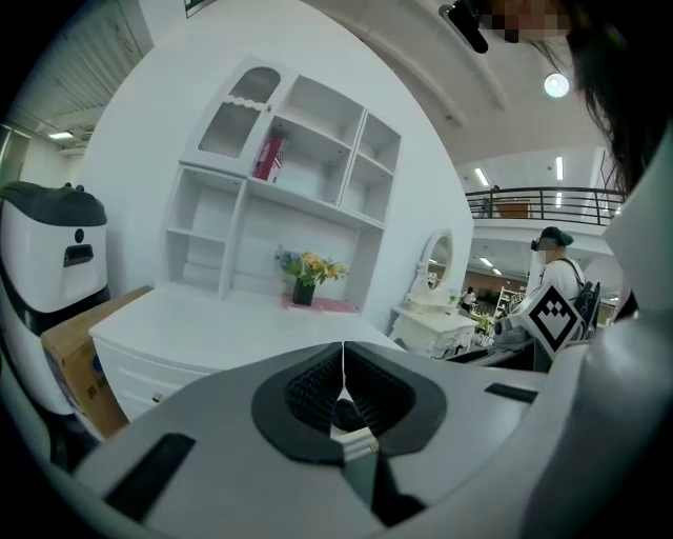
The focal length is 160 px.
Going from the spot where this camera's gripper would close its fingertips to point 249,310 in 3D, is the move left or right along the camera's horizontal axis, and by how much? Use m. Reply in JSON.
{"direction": "left", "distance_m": 0.366}

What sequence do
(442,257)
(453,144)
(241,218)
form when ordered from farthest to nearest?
(453,144)
(442,257)
(241,218)

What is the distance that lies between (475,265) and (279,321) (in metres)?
6.115

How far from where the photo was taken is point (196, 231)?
639 mm

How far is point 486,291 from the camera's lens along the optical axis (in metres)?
3.909

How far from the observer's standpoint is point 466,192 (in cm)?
395.8

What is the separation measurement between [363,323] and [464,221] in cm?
212.5

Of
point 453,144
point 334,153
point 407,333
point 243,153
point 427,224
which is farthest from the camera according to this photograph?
point 453,144

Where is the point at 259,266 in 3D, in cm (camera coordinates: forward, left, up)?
(80.6, 42.6, 0.4)

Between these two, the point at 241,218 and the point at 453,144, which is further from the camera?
the point at 453,144

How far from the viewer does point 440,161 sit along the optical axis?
1379 millimetres

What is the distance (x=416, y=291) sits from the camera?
1.418 m

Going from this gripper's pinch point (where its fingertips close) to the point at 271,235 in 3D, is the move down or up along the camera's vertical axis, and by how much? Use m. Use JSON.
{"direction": "up", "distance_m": 0.228}

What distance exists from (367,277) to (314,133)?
788 millimetres

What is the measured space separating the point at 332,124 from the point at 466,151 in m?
5.345

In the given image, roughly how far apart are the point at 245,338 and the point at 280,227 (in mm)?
596

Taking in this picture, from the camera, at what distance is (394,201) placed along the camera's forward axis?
1.141 meters

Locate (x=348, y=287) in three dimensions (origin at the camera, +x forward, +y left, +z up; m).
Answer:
(1.032, -0.068, -0.133)

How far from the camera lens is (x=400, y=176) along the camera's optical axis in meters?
1.127

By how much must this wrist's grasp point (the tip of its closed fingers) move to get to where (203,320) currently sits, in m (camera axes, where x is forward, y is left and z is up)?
(0.289, 0.432, -0.113)

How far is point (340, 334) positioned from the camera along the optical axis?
0.610 meters

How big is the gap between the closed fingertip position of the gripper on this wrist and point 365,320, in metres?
0.777

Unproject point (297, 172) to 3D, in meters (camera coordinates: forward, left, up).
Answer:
(0.808, 0.234, 0.543)

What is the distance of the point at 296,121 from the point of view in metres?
0.547

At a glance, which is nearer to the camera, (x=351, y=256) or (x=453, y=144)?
(x=351, y=256)

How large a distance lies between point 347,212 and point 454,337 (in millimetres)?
1339

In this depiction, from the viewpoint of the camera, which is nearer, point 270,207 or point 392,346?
point 392,346
